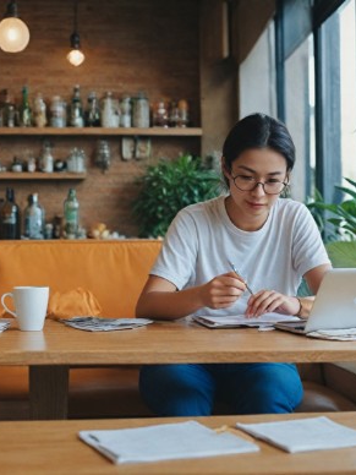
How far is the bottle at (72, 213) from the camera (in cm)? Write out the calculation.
Opposite edges: (71, 188), (72, 238)
True size ≈ 40.2 cm
Size in the image = √((72 − 71)² + (238 − 188)²) = 50 px
Focal length ≈ 830 px
Depth = focal length × true size / size in the image = 830 × 40.2 / 50 = 667.3 cm
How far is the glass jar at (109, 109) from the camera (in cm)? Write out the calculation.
Opposite edges: (109, 91), (109, 128)
True size ≈ 29.3 cm
Size in the image = 128 − 91 = 37 px
Depth = focal length × true size / size in the image = 830 × 29.3 / 37 = 657.3 cm
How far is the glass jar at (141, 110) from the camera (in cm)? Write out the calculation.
Opposite edges: (141, 92), (141, 128)
True size ≈ 29.0 cm
Size in the image = 128 − 92 = 36 px
Depth = focal length × true size / size in the image = 830 × 29.0 / 36 = 668.6 cm
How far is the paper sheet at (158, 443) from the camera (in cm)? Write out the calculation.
Opposite edges: (78, 432), (259, 450)
True size ≈ 27.9 cm
Size in the image = √((259 − 78)² + (450 − 432)²) = 182 px
Depth = focal length × true size / size in the image = 830 × 27.9 / 182 = 127.2 cm
